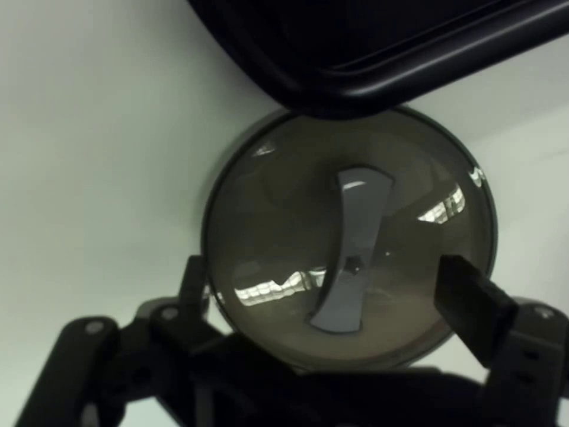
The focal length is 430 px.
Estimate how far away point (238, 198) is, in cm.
16.8
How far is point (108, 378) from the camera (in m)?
0.10
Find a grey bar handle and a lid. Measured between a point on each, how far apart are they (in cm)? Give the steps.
Grey bar handle: pixel (356, 236), depth ≈ 16.4 cm
Lid: pixel (283, 225), depth ≈ 17.0 cm
Gap in the image plane ≈ 2.7 cm
Depth gap = 17.0 − 16.4 = 0.6 cm
Straight-line distance = √(gap in the image plane² + depth gap²) = √(2.7² + 0.6²) = 2.8 cm
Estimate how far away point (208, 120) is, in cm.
16.3
